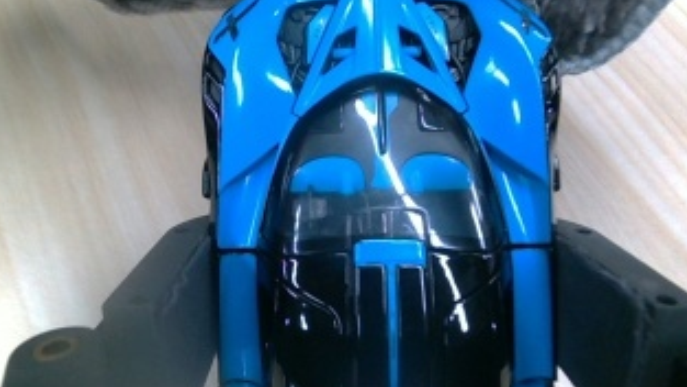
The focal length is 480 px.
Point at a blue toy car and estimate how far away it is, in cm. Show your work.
Pixel: (380, 82)
Opposite edges: (213, 221), (551, 217)
Size in pixels = √((551 − 213)² + (221 − 217)²) = 338 px
Physical size ≈ 5.6 cm
Depth = focal length × physical size ÷ size in pixels = 480 × 5.6 ÷ 338 = 8.0 cm
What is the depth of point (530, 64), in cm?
7.8
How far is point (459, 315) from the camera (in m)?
0.072
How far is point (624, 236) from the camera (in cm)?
14.7
